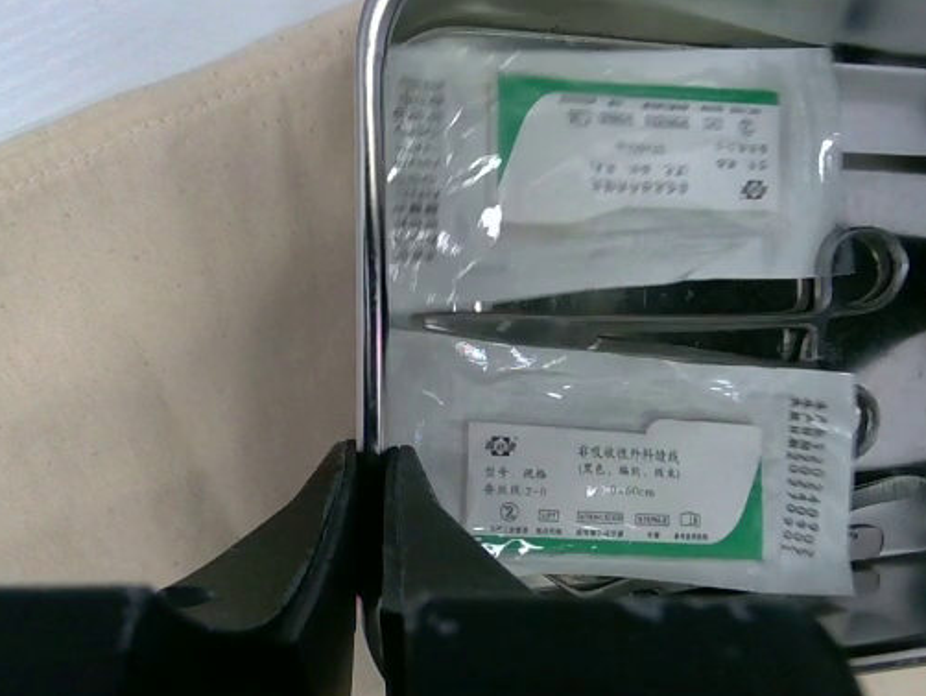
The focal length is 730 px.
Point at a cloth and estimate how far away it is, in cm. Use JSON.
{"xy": [85, 338], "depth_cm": 16.4}
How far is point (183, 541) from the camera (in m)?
0.17
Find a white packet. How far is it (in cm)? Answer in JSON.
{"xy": [639, 468], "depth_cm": 18.5}
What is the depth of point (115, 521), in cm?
17.1
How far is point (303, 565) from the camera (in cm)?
8.4
